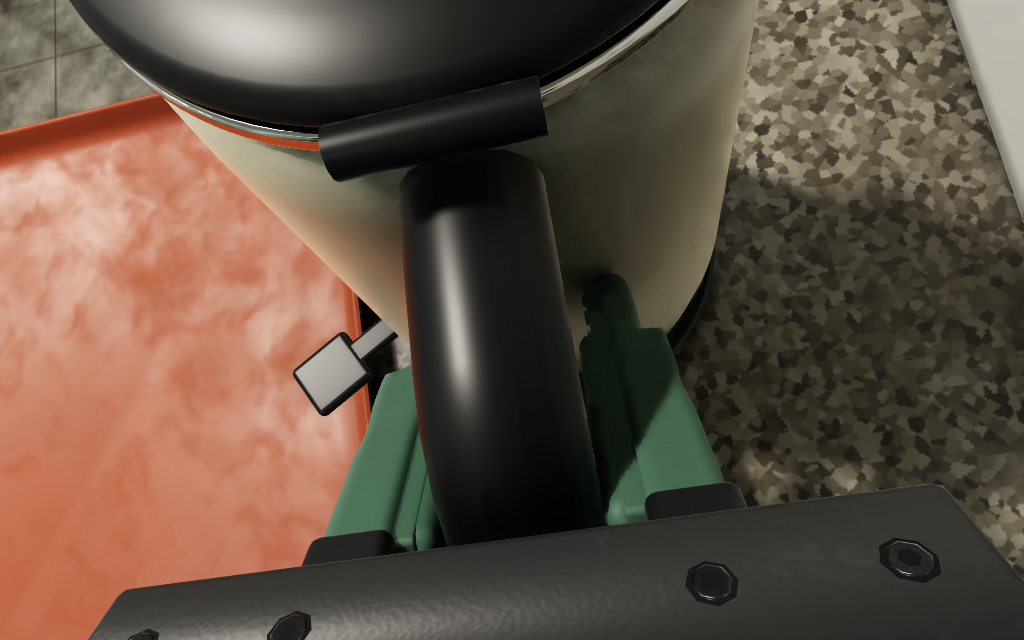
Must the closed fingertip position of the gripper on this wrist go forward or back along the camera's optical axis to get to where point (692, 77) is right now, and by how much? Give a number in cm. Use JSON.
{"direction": "back", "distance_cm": 5.6}

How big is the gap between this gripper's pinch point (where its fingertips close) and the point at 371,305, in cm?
5.8

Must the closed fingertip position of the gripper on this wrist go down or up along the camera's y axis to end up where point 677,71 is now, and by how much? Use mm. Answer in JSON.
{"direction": "up", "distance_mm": 43}

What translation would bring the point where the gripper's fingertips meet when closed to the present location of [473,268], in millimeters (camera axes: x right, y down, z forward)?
(-10, -11, -73)

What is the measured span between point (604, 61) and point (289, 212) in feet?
0.23

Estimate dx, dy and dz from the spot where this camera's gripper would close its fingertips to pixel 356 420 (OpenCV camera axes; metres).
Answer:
(-0.095, 0.054, 0.189)

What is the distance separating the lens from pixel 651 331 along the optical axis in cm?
11.6

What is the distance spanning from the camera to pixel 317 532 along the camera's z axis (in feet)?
1.10

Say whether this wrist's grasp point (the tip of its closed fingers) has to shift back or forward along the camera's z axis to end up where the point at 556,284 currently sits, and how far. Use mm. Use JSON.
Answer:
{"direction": "back", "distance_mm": 67}

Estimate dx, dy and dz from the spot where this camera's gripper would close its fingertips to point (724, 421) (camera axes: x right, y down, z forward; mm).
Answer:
(107, 50, 162)

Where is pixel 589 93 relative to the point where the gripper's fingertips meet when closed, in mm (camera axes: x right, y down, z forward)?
(6, -36, -70)

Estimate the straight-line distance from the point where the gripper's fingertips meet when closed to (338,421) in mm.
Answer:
224

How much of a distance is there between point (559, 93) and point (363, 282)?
8.4 cm

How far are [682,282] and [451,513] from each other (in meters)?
0.14

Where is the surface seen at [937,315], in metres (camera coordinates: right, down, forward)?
(0.221, -0.002, 0.309)

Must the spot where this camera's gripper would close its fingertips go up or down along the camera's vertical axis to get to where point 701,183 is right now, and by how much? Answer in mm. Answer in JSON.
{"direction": "up", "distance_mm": 36}

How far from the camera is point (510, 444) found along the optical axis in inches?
2.92

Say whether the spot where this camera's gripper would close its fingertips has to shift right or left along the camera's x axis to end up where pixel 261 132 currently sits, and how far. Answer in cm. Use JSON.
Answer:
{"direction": "left", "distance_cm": 4.0}

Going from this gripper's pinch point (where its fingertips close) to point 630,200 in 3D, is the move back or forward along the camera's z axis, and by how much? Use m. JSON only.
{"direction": "back", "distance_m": 0.037}

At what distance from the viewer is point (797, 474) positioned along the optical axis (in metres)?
0.31
